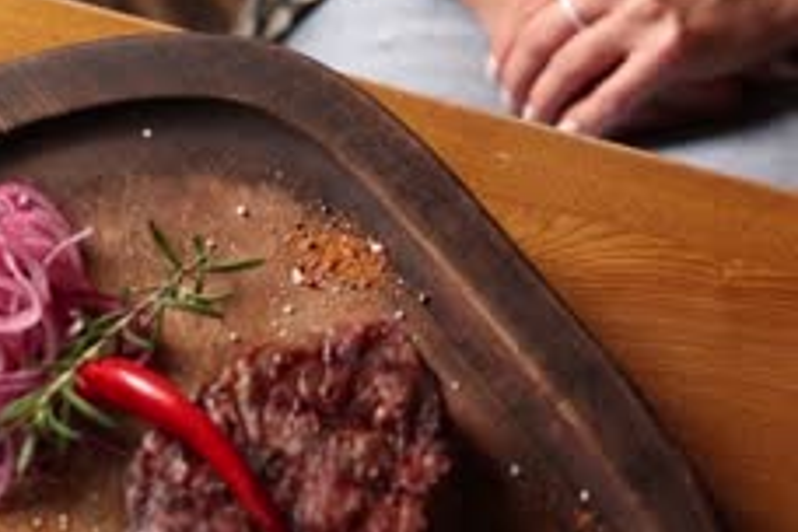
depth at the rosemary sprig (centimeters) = 92
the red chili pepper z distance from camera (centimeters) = 88
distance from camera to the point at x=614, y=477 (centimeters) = 88
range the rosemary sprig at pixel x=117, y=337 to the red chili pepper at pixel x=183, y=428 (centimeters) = 5
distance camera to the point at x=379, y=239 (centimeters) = 93
